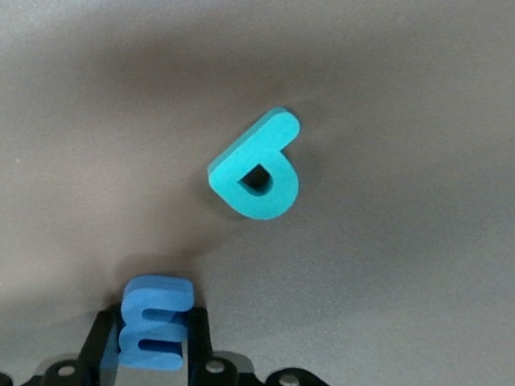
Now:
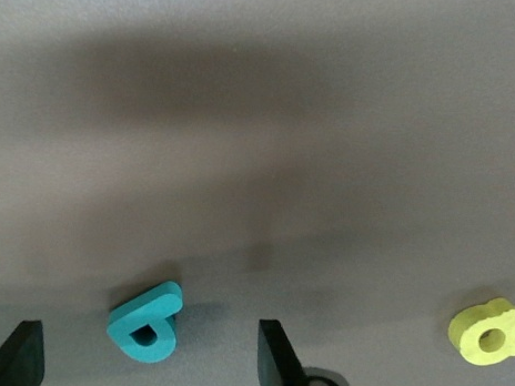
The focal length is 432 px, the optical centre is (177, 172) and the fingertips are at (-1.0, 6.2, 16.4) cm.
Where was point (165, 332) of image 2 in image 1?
[283, 171]
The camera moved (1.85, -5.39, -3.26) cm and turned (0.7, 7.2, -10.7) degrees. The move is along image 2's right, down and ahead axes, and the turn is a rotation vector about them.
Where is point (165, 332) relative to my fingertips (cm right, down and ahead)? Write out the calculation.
In image 1: (283, 171)
Lens distortion: small
With the camera's turn undone = (283, 171) rotated by (-0.7, -7.2, 10.7) degrees = (225, 190)
Disparity in y = 190 − 332 = -142 px
Pixels from centre = 190 − 172 = 18 px
Depth = (focal length × move down − pixels from centre × move ahead) ÷ disparity = (432 × (-5.39) − 18 × (-3.26)) ÷ (-142) = (-2328.48 − (-58.68)) ÷ (-142) = -2269.8 ÷ (-142) = 16.0 cm
Right of the camera = (x − centre x) × depth ÷ focal length = (165 − 177) × 16.0 ÷ 432 = -0.4 cm
Down from the camera = (y − centre y) × depth ÷ focal length = (332 − 172) × 16.0 ÷ 432 = 5.9 cm
From the fingertips = (right, down, depth) − fingertips = (-0.4, 5.9, 16.0) − (-1.0, 6.2, 16.4) = (0.6, -0.3, -0.4) cm
Would the fingertips close on that exact spot? yes
